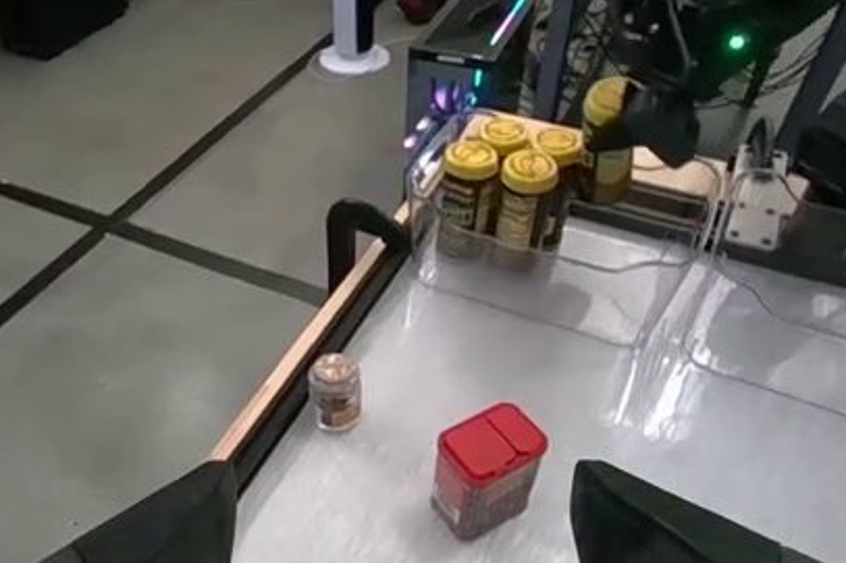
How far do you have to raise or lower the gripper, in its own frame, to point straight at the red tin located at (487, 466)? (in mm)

down by 147 millimetres

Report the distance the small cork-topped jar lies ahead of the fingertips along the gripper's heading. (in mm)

~391 millimetres

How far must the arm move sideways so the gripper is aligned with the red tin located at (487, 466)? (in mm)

right by 78 millimetres

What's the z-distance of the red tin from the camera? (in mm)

~434 millimetres

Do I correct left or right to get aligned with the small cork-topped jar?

left

